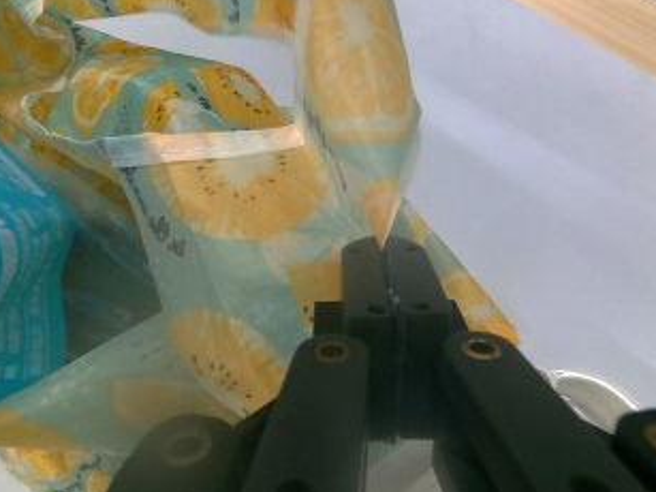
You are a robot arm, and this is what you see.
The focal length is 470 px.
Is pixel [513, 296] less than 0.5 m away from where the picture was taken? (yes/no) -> yes
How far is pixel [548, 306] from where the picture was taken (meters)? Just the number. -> 0.236
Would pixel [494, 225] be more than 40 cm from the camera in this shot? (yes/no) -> no
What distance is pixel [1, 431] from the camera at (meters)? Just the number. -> 0.088
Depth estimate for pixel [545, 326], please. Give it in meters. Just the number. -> 0.233
